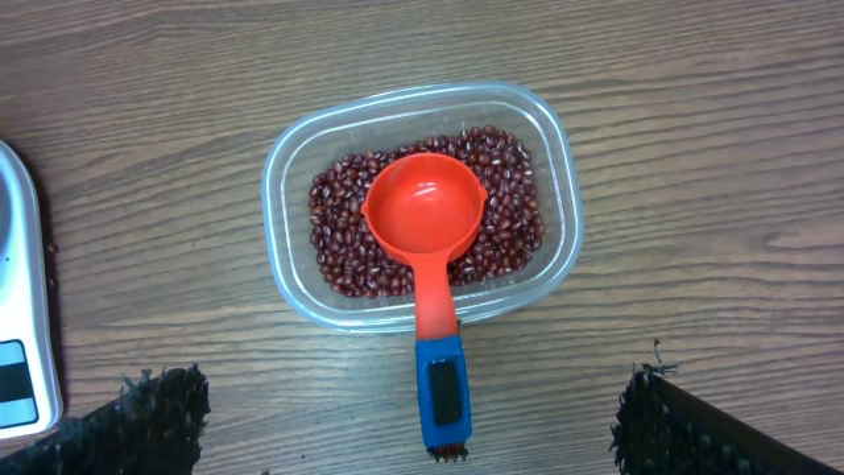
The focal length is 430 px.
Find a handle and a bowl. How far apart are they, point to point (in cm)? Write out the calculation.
Handle: at (435, 302), depth ≈ 20.6 cm
Bowl: at (388, 120), depth ≈ 22.9 cm
Difference across the image ≈ 9.7 cm
Depth difference = 22.9 − 20.6 = 2.3 cm
Distance = √(difference across the image² + depth difference²) = √(9.7² + 2.3²) = 10.0 cm
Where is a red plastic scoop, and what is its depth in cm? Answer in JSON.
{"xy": [426, 197], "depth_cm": 25.4}
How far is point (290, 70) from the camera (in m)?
0.30
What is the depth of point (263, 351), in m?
0.28
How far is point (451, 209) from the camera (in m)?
0.25
